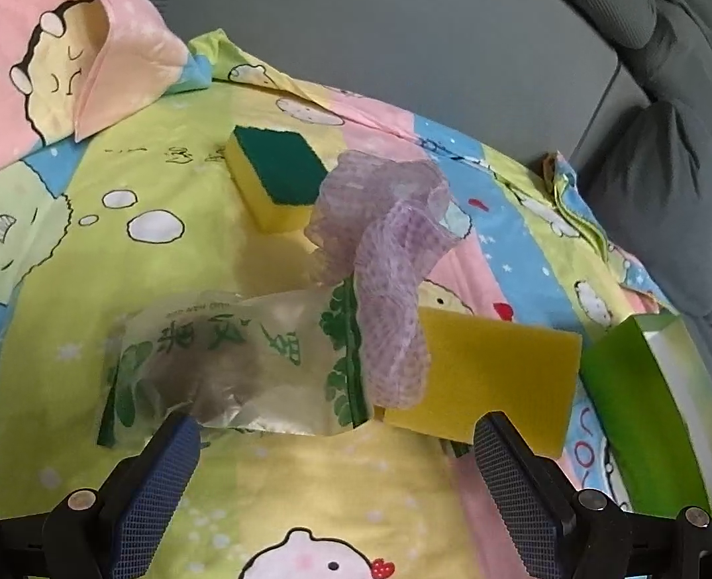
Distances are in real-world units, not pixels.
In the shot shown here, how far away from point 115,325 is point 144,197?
105 millimetres

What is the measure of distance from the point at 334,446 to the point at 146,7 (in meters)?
0.340

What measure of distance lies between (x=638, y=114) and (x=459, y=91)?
413 mm

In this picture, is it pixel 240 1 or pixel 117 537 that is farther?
pixel 240 1

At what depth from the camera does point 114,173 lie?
0.249 metres

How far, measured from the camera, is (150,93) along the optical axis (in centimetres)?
30.9

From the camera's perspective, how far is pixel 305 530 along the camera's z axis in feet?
0.518

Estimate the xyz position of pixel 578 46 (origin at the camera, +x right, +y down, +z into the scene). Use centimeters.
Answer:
(37.5, -40.9, 51.9)

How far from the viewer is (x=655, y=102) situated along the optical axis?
0.570m

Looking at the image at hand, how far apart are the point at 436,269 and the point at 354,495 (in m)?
0.196

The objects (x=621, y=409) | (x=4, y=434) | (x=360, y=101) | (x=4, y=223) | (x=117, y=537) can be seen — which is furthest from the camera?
(x=360, y=101)

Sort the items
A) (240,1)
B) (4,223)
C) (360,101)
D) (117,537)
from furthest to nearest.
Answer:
(360,101), (240,1), (4,223), (117,537)

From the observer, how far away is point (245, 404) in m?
0.131

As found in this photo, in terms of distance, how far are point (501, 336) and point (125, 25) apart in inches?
12.14

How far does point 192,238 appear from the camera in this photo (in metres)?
0.236

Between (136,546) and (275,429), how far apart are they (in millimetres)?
72

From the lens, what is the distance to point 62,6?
0.186 meters

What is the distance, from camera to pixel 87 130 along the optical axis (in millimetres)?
257

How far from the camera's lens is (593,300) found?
438 millimetres

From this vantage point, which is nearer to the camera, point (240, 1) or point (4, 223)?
point (4, 223)

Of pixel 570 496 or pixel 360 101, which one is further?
pixel 360 101

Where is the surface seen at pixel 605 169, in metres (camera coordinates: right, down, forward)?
(0.468, -0.228, 0.642)

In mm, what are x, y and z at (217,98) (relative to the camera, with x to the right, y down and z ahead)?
(-145, -206, 385)
